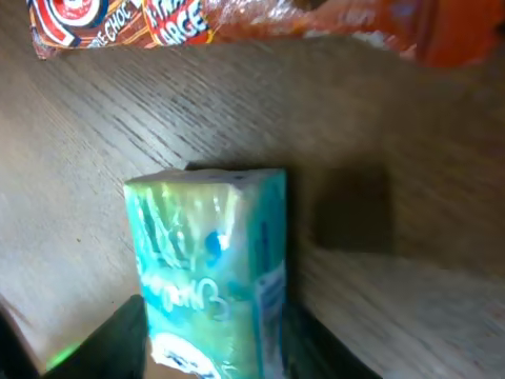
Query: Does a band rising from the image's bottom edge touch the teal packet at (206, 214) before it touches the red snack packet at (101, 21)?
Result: yes
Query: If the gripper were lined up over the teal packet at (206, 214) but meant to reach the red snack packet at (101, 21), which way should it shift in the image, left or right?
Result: left
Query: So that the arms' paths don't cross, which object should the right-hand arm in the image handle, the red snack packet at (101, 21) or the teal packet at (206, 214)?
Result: the teal packet
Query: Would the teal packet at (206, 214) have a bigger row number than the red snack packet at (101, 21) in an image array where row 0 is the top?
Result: yes
